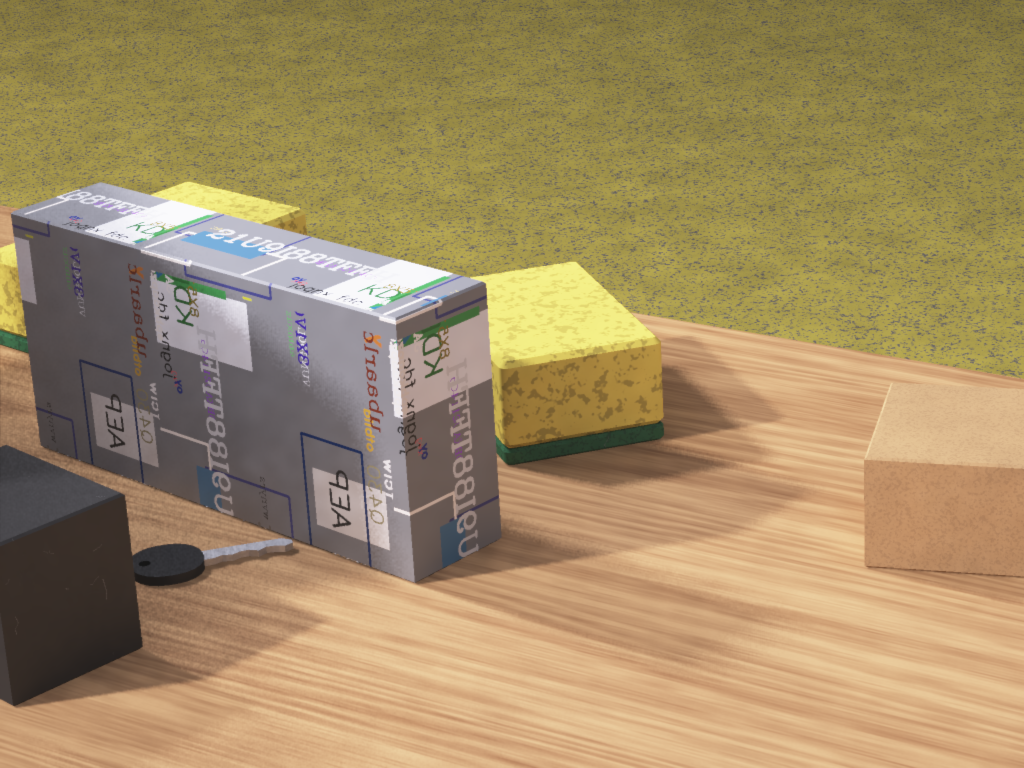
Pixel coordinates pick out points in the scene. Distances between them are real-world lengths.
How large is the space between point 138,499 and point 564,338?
158mm

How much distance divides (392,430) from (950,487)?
173 millimetres

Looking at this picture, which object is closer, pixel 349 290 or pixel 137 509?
pixel 349 290

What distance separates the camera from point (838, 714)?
0.750 meters

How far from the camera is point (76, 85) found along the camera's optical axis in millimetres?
3736

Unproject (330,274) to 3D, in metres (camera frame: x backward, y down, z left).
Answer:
(-0.849, -0.035, 0.058)

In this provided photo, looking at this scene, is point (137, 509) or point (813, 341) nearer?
point (137, 509)

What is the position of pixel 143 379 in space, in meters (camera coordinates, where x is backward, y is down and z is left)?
(-0.906, -0.002, 0.126)

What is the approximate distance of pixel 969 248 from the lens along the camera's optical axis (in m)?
2.904

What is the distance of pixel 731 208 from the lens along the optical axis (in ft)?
10.090

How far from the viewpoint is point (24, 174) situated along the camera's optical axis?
10.988ft

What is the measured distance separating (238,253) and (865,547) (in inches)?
8.88

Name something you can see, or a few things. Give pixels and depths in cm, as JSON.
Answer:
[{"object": "box", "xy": [264, 374], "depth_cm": 86.0}, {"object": "sponge", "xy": [568, 366], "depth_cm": 91.7}]

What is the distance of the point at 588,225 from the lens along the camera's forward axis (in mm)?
3046

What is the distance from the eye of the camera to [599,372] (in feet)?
3.022

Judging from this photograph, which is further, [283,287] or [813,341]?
[813,341]

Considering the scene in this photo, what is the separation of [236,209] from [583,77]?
258.3cm

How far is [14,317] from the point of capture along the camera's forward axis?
41.27 inches
